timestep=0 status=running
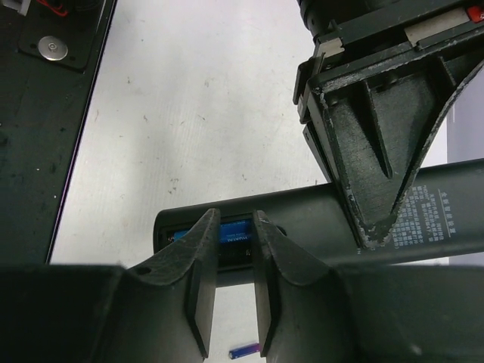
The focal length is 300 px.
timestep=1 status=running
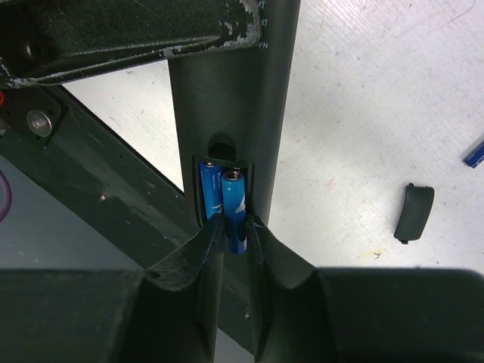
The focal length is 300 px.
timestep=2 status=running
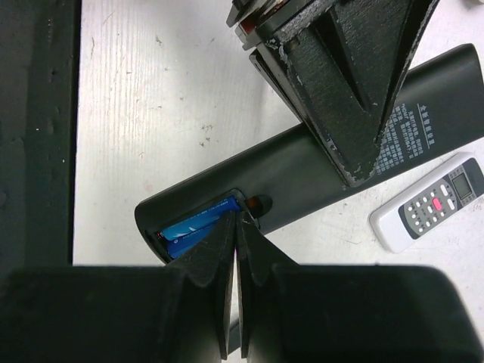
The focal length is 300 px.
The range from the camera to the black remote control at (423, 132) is 0.140 m.
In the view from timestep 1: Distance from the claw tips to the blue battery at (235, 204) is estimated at 0.014 m.
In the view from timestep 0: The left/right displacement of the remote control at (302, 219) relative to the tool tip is 0.035 m to the right.
